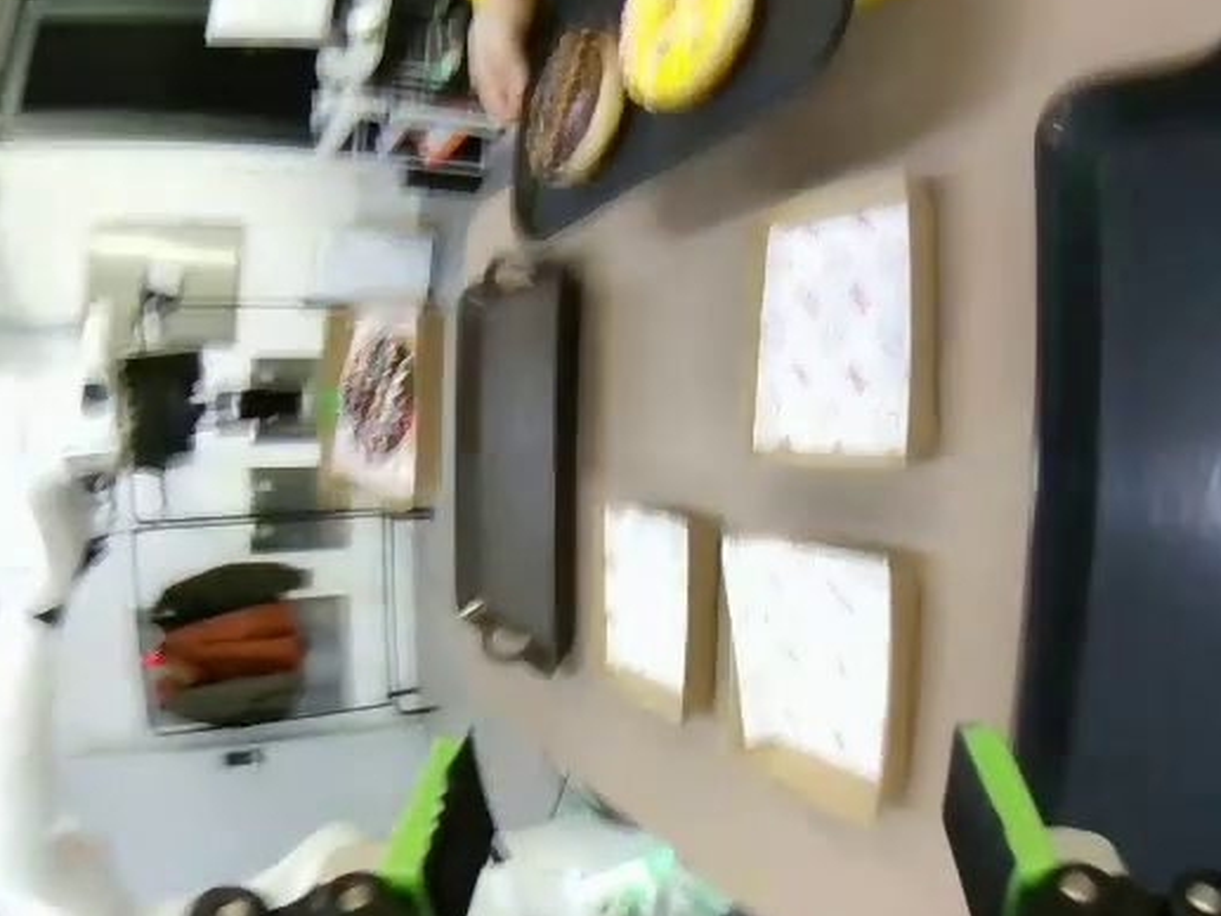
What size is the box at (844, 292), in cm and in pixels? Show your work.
Real size ≈ 16.0 cm
Endpoints: (844, 182), (844, 466)
Apparent size = 466 - 182 = 284 px
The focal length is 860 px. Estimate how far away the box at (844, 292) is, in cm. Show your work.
Distance from the camera = focal length · real size / apparent size = 860 · 16.0 / 284 = 48.5 cm
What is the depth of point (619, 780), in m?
0.72
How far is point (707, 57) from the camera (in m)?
0.39
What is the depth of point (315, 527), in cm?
385.3
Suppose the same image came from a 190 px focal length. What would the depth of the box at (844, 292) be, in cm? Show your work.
Distance from the camera = focal length · real size / apparent size = 190 · 16.0 / 284 = 10.7 cm
